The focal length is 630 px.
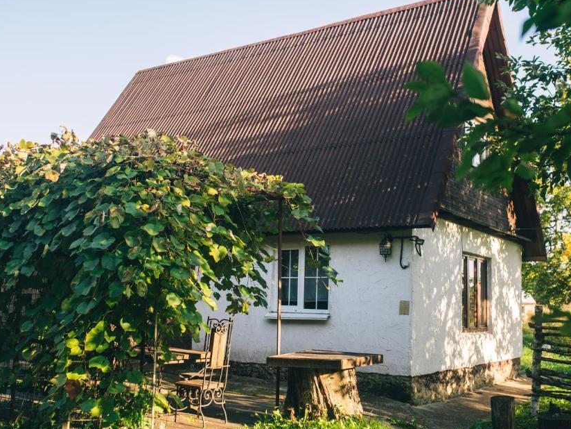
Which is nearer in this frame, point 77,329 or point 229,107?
point 77,329

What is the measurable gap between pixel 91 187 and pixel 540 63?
23.8 feet

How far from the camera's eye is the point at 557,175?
8.08m

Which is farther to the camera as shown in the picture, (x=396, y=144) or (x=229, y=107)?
(x=229, y=107)

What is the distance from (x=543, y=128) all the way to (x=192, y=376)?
712 cm

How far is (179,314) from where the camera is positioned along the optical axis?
5332 millimetres

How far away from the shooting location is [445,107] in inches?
60.5

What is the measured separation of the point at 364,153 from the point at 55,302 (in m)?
7.63

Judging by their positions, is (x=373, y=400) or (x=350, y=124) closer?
(x=373, y=400)

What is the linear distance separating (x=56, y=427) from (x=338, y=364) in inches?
120

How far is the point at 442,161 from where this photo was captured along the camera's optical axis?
10906mm

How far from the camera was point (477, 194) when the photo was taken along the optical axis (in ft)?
42.9

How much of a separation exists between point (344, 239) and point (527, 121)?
449 centimetres

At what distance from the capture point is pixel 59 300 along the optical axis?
5.79m

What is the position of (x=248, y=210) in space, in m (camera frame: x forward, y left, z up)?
(7.27, 0.43, 0.04)

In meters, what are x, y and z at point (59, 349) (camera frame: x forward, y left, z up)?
(5.06, 1.81, -1.08)

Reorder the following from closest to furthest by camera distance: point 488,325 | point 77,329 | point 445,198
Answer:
point 77,329 → point 445,198 → point 488,325

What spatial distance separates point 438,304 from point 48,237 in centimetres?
782

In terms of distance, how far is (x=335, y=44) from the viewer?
1556cm

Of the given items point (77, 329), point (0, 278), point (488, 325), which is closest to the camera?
point (77, 329)

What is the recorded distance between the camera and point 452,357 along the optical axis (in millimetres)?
11956

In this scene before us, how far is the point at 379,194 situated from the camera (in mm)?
11213

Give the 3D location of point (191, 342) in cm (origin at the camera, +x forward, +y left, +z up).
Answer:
(1351, 202, -275)
